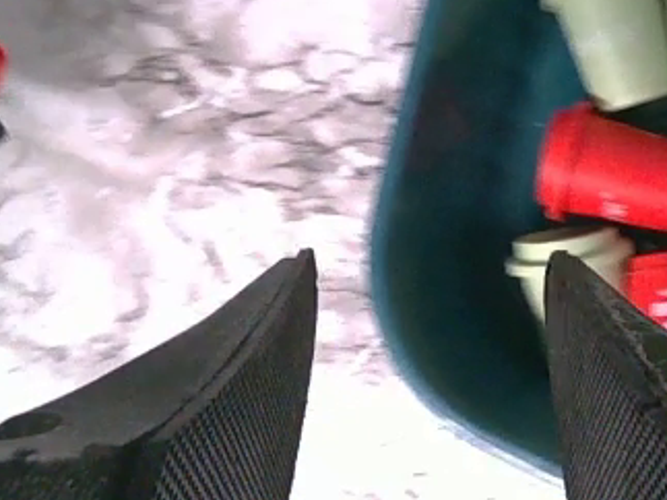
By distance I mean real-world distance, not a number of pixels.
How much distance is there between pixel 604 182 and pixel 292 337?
128mm

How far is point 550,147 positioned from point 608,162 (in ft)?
0.055

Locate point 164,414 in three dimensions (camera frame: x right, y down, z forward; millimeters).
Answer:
(-16, 16, 82)

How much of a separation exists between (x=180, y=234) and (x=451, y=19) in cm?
17.3

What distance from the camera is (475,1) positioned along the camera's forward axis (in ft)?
0.724

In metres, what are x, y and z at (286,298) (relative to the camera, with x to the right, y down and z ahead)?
(-0.007, 0.007, 0.121)

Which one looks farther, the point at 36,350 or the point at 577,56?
the point at 36,350

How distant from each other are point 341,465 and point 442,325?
9.8cm

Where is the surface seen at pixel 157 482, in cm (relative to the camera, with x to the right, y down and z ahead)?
(-1.4, 1.9, 7.1)

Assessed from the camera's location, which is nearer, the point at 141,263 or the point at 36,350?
the point at 141,263

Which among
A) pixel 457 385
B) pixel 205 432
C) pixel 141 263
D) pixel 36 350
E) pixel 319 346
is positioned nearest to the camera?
pixel 205 432

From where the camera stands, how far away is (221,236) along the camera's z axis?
33.6cm

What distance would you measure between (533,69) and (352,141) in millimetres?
77

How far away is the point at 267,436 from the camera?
0.365 feet

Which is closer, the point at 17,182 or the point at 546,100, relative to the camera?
the point at 546,100

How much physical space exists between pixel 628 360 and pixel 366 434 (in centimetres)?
22.1

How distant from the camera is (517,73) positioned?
25.1 cm

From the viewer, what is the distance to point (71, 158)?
1.248 ft

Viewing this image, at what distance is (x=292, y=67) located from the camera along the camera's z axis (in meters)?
0.315

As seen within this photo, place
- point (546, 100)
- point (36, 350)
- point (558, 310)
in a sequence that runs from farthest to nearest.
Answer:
1. point (36, 350)
2. point (546, 100)
3. point (558, 310)

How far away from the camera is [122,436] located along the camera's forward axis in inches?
2.92

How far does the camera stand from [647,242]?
23.4 cm

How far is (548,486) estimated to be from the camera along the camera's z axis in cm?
26.8
